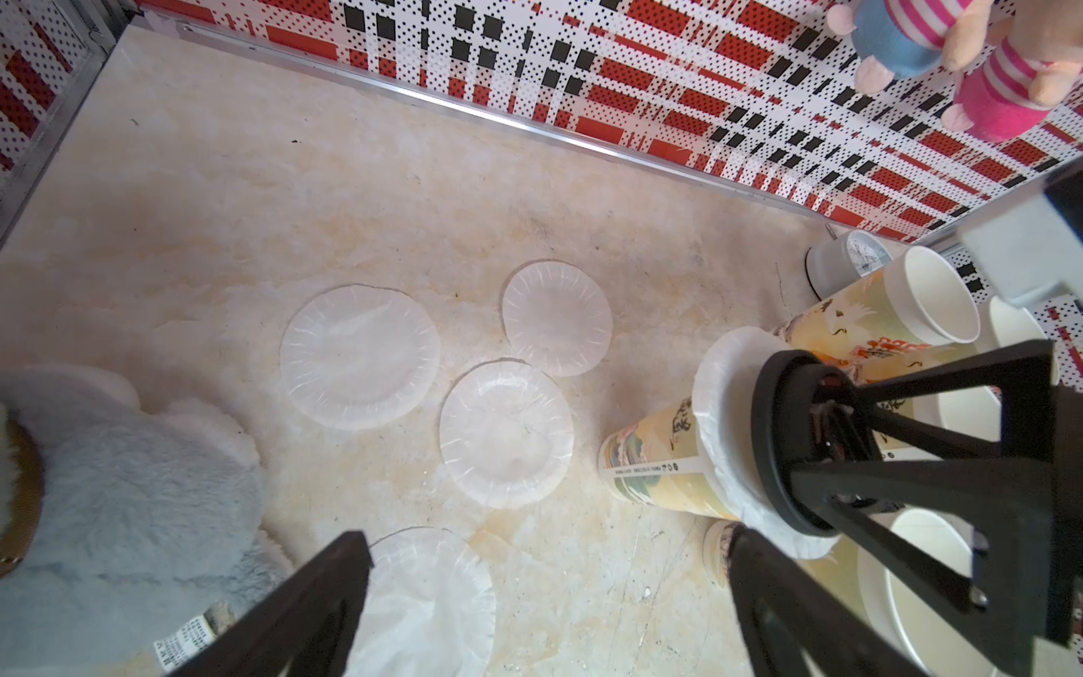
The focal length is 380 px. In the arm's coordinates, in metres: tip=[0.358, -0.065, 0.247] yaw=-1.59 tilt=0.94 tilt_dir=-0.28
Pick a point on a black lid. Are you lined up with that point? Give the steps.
Black lid: at (784, 445)
Going straight down, the gripper lands at: (448, 527)
Offset right in the image: about 0.136 m
Offset up in the image: about 0.036 m
Image right, in the arm's axes = (cos(yaw), sin(yaw)) = (cos(-1.59), sin(-1.59)) = (-0.019, -1.000)
Image up, in the arm's axes = (-sin(yaw), cos(yaw)) = (1.000, -0.019)
Move = offset right * image right + offset up * image up = 0.136 * (-0.019, -1.000) + 0.036 * (1.000, -0.019) = (0.033, -0.137) m
New position = tip + move = (0.358, -0.065) + (0.033, -0.137) = (0.391, -0.202) m
Length of the move = sqrt(0.033^2 + (-0.137)^2) = 0.141 m
Lined up (within 0.02 m)? 0.141 >= 0.02, so no
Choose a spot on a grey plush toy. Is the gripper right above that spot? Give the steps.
Grey plush toy: at (117, 468)
Going straight down, the gripper lands at: (448, 527)
Offset right in the image: about -0.160 m
Offset up in the image: about 0.027 m
Image right, in the arm's axes = (cos(yaw), sin(yaw)) = (cos(-1.59), sin(-1.59)) = (-0.019, -1.000)
Image up, in the arm's axes = (-sin(yaw), cos(yaw)) = (1.000, -0.019)
Move = offset right * image right + offset up * image up = -0.160 * (-0.019, -1.000) + 0.027 * (1.000, -0.019) = (0.030, 0.159) m
New position = tip + move = (0.358, -0.065) + (0.030, 0.159) = (0.388, 0.094) m
Length of the move = sqrt(0.030^2 + 0.159^2) = 0.162 m
Lined up (within 0.02 m)? 0.162 >= 0.02, so no
